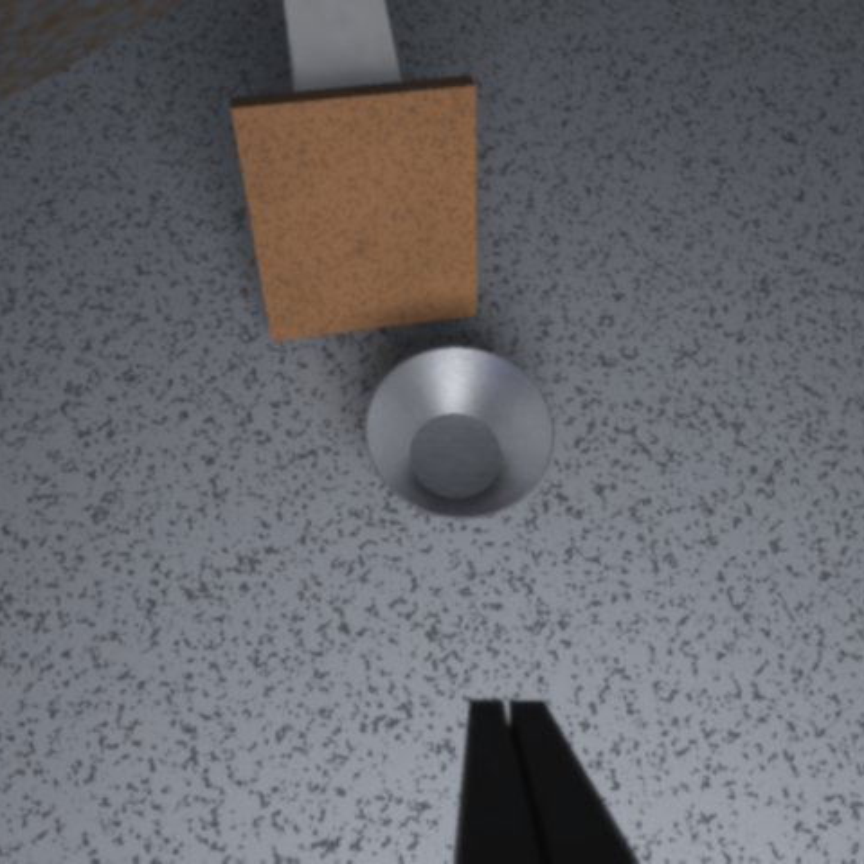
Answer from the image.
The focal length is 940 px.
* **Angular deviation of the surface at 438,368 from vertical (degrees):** 34 degrees
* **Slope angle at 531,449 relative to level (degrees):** 56 degrees
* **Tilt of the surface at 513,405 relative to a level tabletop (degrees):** 56 degrees
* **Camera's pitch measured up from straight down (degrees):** 25 degrees
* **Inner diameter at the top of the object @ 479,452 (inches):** 3.7 inches
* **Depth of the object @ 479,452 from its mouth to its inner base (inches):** 1.3 inches
